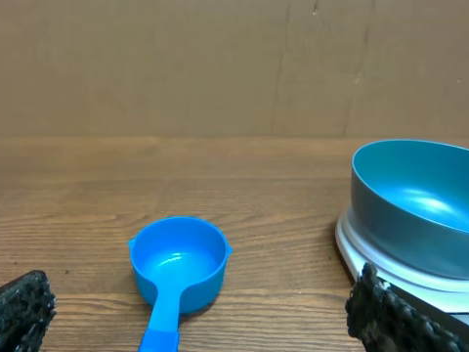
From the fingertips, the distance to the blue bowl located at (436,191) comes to 14.5 inches.
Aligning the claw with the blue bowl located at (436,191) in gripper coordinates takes 10.2 inches to the right and 3.9 inches down.
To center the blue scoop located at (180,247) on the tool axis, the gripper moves 1.1 inches to the left and 5.4 inches down.
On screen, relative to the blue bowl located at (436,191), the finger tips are lower.
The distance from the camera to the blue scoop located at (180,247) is 12.9 inches.
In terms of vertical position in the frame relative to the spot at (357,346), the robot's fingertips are further up.
